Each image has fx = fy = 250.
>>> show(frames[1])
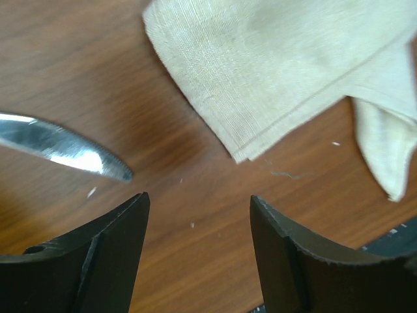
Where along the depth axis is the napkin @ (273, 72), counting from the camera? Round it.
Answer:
19 centimeters
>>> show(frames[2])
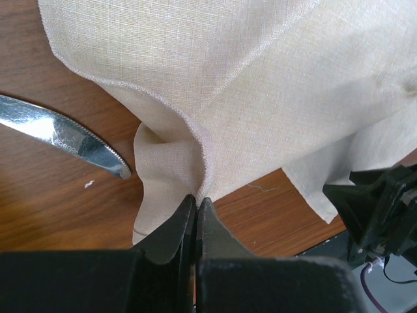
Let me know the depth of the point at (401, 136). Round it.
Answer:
32 centimeters
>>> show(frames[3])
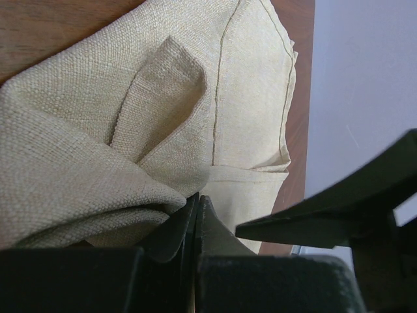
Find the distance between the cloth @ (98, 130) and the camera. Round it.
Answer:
10 centimeters
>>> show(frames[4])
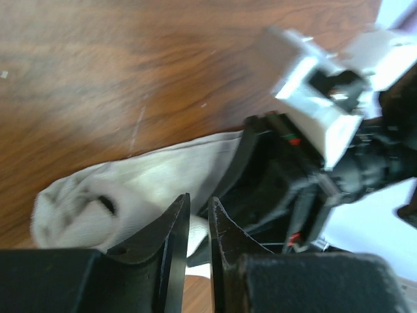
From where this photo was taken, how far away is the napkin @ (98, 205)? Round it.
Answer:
14 centimeters
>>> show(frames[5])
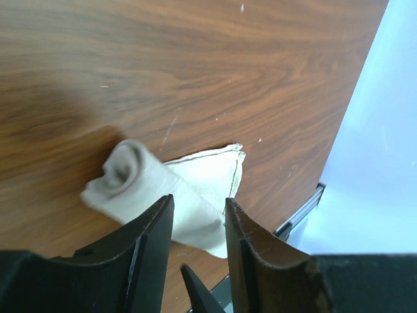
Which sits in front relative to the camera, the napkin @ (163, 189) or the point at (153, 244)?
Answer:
The point at (153, 244)
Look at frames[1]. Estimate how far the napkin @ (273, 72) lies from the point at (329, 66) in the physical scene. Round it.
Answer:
5 centimeters
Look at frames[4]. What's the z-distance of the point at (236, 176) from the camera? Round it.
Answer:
19 centimeters
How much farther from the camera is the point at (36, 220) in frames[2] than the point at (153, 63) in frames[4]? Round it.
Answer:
5 centimeters
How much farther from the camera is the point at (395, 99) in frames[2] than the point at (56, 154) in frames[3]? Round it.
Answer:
19 centimeters
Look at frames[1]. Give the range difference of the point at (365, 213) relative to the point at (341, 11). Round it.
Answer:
11 centimeters
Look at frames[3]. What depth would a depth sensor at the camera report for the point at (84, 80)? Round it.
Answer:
9 centimeters
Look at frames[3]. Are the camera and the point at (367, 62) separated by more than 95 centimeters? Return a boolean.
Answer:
False
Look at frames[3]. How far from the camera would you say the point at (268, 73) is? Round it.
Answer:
26 centimeters
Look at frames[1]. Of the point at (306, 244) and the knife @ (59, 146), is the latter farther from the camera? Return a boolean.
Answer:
True
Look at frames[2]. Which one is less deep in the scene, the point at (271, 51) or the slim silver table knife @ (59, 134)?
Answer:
The slim silver table knife @ (59, 134)
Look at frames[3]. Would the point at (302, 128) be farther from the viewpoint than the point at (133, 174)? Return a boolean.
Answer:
True
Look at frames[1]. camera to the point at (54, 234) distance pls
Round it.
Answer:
19 centimeters
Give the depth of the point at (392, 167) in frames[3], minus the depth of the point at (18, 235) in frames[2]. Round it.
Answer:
-8 centimeters
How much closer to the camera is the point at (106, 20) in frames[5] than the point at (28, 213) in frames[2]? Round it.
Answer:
5 centimeters
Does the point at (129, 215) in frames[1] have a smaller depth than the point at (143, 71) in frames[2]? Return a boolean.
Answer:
True
